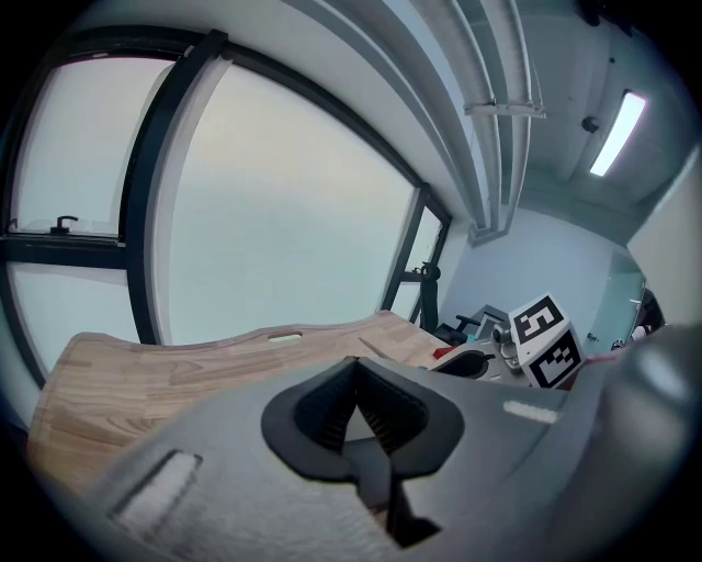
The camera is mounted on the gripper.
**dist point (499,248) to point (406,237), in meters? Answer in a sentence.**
The vector from point (499,248) to point (406,237) has a length of 2.16 metres.

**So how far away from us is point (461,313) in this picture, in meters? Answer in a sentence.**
Relative to the camera, point (461,313) sits at a depth of 2.62 metres.

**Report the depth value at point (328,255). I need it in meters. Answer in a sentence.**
Relative to the camera, point (328,255) sits at a depth of 1.00 metres.

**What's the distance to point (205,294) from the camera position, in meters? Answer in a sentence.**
Point (205,294) appears at a camera distance of 0.61 metres.

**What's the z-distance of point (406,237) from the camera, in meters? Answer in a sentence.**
The z-distance from the camera to point (406,237) is 1.41 metres.

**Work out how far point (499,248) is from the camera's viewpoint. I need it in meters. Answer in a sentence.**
The camera sees point (499,248) at a depth of 2.22 metres.

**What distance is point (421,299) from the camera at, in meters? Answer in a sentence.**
By my estimate, point (421,299) is 1.21 metres from the camera.

